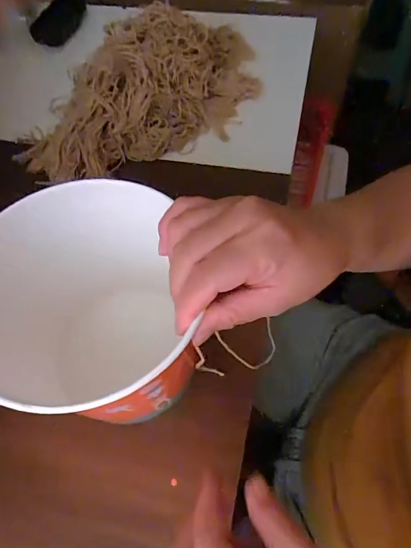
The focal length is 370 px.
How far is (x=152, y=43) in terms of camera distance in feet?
1.649

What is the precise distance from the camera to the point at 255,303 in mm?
217

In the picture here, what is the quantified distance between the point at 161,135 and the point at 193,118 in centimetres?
5.2

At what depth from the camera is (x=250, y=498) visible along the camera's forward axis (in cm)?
20.0

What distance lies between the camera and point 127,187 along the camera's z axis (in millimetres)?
277

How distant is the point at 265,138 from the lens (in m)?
0.516

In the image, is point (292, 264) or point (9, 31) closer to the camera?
point (292, 264)

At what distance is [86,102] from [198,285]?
0.367 meters

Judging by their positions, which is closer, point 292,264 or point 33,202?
point 292,264

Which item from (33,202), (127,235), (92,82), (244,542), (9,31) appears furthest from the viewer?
(9,31)

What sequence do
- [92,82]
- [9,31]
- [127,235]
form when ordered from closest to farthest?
[127,235] → [92,82] → [9,31]

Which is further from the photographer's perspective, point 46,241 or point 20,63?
point 20,63

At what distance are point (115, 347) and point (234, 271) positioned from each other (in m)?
0.189

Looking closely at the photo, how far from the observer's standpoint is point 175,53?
0.484m

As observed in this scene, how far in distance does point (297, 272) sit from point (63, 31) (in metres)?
0.708

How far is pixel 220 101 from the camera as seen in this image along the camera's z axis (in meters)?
0.510

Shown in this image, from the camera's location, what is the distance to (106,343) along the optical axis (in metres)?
0.339

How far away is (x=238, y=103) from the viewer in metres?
0.522

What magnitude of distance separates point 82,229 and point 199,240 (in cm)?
12.3

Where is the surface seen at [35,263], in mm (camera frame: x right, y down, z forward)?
(-129, -7, 289)

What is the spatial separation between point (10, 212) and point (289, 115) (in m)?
0.409

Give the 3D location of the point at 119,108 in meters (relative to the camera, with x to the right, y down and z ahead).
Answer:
(-0.105, -0.200, 0.475)

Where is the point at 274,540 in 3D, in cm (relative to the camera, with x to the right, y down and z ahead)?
(3.5, 13.6, 17.9)
